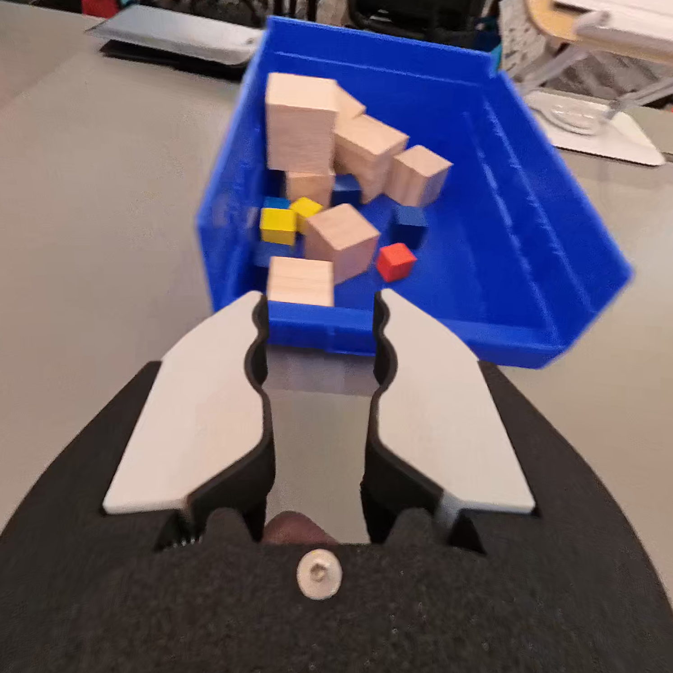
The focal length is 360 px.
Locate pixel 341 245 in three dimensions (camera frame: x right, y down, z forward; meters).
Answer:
(0.003, -0.065, 0.252)

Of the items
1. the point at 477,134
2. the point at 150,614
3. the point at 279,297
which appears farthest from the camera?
the point at 477,134

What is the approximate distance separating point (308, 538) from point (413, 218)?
0.244m

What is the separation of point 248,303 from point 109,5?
264.3 cm

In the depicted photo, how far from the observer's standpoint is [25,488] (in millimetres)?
179

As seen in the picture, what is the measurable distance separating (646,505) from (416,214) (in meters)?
0.247

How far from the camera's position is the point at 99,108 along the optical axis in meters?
0.365

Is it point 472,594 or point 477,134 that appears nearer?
point 472,594

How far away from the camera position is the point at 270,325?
20.2cm

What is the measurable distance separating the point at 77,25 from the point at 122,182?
39.7 centimetres

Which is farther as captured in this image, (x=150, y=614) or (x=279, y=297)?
(x=279, y=297)

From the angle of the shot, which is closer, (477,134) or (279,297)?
(279,297)

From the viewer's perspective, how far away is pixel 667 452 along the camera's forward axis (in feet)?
0.824

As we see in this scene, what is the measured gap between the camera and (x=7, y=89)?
364 millimetres

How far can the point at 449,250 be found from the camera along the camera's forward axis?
32.5 centimetres

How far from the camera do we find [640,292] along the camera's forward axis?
0.336 metres

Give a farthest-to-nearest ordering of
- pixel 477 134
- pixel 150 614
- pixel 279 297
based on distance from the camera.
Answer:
1. pixel 477 134
2. pixel 279 297
3. pixel 150 614

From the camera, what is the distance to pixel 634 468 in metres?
0.240

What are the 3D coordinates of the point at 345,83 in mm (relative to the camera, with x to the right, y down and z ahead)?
(8, -249, 344)

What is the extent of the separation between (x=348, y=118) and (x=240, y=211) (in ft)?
0.571

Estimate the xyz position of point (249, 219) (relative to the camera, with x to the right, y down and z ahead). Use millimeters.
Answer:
(-61, -83, 250)

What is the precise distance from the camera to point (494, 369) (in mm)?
92

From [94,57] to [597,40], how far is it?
56.6cm
